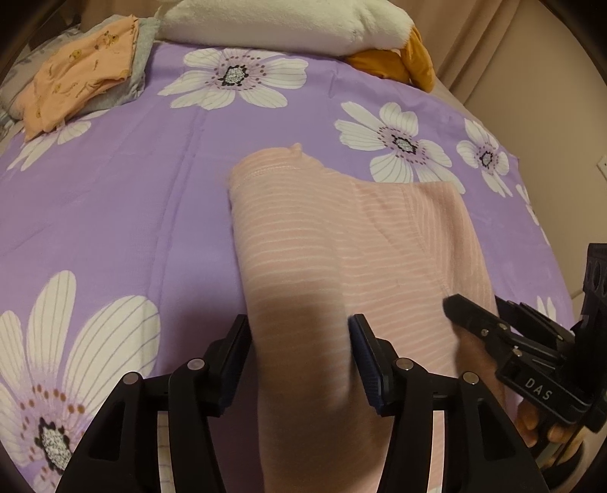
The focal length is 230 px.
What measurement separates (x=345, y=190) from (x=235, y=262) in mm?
92

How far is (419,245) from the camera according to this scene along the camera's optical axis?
157 millimetres

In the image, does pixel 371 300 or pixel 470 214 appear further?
pixel 470 214

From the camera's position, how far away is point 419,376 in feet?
0.219

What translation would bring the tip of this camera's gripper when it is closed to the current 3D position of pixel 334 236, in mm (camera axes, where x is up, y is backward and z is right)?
(48, -5, 19)

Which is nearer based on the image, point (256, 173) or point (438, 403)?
point (438, 403)

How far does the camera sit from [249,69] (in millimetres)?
287

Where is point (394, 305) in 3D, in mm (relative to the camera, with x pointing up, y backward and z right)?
(-27, -131, 55)

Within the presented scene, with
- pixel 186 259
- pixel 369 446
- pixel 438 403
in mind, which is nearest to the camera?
pixel 438 403

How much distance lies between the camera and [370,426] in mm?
87

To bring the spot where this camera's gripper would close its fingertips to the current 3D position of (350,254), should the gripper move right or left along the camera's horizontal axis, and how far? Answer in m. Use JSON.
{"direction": "right", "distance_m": 0.029}

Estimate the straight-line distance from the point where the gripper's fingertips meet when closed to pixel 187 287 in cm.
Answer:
7.3

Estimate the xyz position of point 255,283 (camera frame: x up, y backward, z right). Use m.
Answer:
(-0.011, -0.107, -0.022)

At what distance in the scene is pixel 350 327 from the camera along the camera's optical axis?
0.353 feet

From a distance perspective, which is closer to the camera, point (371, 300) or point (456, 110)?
point (371, 300)

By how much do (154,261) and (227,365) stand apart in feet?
0.319

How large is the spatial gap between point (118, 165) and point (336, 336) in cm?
24.5

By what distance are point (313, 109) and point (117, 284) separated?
1.070ft

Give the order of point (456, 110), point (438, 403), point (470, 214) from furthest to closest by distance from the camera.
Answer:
point (456, 110), point (470, 214), point (438, 403)

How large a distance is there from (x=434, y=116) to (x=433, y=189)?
0.335 metres

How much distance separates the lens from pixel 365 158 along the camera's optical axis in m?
0.256

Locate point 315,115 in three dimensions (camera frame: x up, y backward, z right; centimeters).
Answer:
(20.2, -28.3, 1.8)

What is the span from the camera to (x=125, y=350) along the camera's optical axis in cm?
10.0

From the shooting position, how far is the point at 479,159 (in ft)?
1.355

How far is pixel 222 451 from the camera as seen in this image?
88mm

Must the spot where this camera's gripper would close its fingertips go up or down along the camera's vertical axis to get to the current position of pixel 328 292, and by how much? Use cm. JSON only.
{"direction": "up", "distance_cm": 1.9}

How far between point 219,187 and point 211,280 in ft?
0.277
